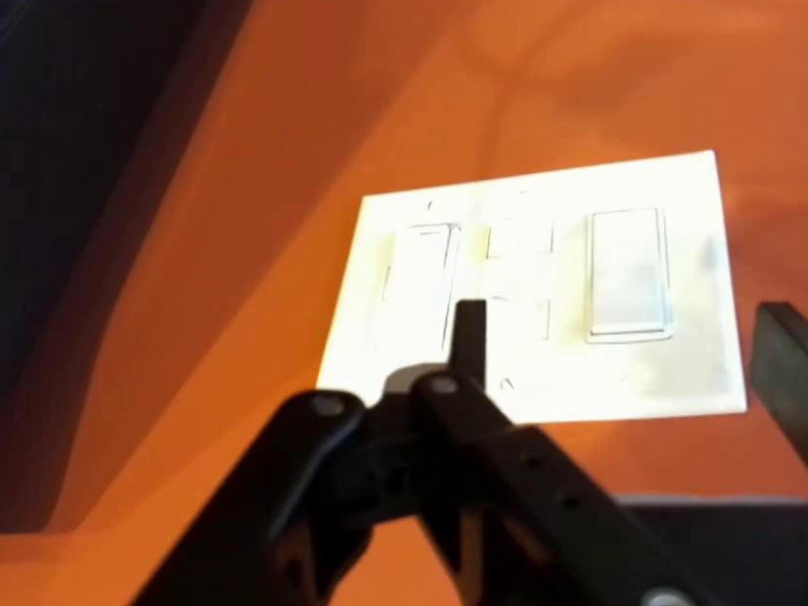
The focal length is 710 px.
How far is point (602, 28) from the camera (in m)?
0.36
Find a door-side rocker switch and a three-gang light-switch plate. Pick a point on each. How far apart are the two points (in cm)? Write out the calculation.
Door-side rocker switch: pixel (628, 273), depth ≈ 27.9 cm
Three-gang light-switch plate: pixel (567, 292), depth ≈ 28.1 cm
Difference in the image plane ≈ 2.5 cm
Depth difference = 28.1 - 27.9 = 0.2 cm
Distance = √(difference in the image plane² + depth difference²) = √(2.5² + 0.2²) = 2.5 cm
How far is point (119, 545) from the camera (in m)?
0.29
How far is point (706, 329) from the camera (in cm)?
25.6
